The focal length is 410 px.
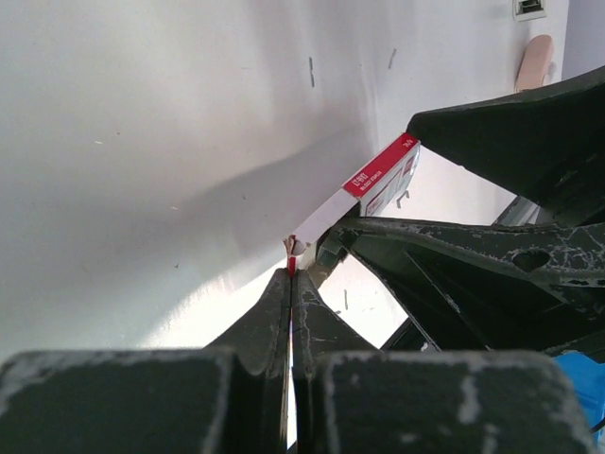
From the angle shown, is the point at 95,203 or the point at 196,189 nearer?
the point at 95,203

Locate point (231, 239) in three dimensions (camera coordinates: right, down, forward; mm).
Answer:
(-28, 5, 157)

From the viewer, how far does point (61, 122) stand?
10.6 centimetres

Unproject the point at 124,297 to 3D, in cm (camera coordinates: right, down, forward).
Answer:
(-5.6, 2.2, 12.7)

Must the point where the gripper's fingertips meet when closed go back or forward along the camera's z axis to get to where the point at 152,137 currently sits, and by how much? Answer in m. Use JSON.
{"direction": "back", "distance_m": 0.022}

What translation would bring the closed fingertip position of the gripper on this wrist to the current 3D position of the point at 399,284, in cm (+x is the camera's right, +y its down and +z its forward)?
(4.3, 0.5, 1.6)

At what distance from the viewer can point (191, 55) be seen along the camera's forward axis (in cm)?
13.3

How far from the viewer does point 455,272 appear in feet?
0.47

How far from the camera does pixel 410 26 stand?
0.782 ft

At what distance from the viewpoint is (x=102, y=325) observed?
0.12m

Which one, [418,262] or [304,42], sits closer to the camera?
[418,262]

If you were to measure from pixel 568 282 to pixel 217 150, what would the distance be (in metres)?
0.12

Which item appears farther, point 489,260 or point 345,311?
point 345,311

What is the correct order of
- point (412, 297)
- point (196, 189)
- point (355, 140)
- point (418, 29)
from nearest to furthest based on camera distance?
point (196, 189) → point (412, 297) → point (355, 140) → point (418, 29)

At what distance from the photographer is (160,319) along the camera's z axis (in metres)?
0.14

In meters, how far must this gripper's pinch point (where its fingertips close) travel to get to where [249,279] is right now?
0.03

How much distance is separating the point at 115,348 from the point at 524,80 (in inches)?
17.18

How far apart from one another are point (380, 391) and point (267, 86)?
0.15 metres

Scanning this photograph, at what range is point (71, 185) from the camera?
0.11 m

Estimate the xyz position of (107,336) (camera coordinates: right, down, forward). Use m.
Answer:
(-0.060, 0.034, 0.124)

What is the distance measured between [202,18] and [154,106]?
0.04 meters

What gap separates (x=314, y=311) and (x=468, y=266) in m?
0.07

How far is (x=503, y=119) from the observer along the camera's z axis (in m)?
0.19

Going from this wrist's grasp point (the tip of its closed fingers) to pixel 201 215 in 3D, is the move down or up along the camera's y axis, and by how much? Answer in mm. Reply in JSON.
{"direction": "up", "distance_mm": 23}

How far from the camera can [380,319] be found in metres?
0.26

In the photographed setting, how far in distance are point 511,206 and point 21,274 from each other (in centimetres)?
48.8

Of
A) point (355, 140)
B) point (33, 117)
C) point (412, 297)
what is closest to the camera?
point (33, 117)
